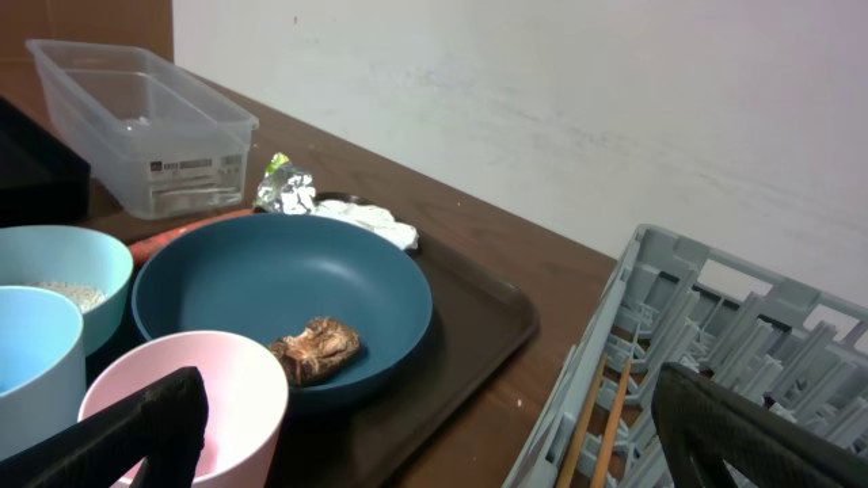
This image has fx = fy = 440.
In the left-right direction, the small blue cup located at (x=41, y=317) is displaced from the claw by 20.0 centimeters to the left.
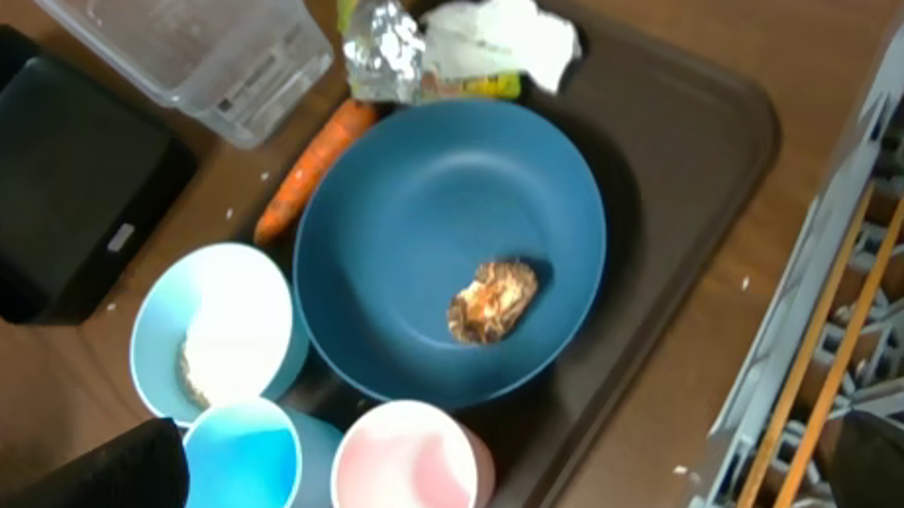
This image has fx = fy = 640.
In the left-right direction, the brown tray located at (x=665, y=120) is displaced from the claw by 10.6 centimeters to the right.
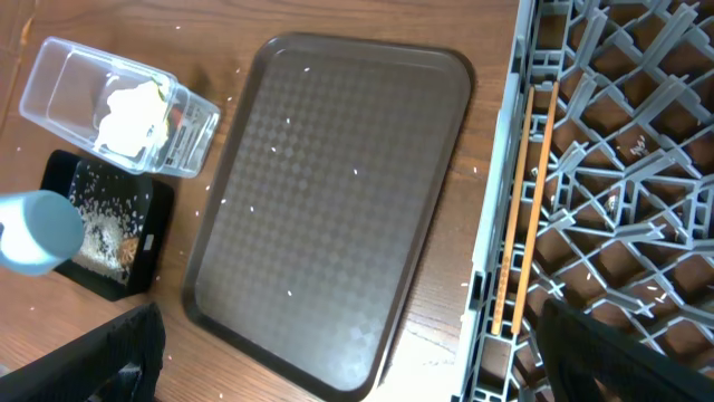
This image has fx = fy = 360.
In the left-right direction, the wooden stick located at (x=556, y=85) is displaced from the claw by 19.2 centimeters to the right.
